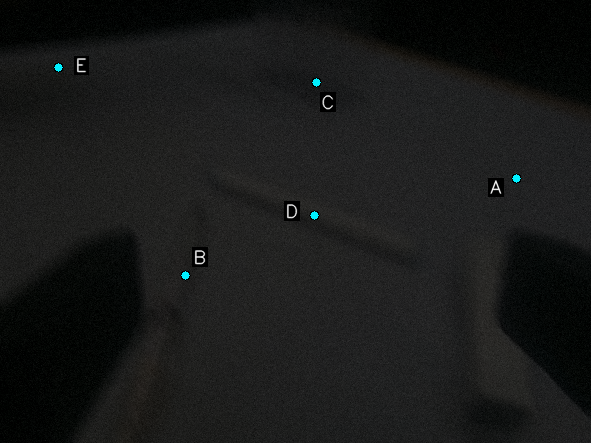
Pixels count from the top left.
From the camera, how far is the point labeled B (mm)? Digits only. 205
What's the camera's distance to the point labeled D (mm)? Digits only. 242
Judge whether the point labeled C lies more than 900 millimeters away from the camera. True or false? false
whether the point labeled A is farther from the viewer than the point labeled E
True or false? false
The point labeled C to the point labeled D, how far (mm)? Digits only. 210
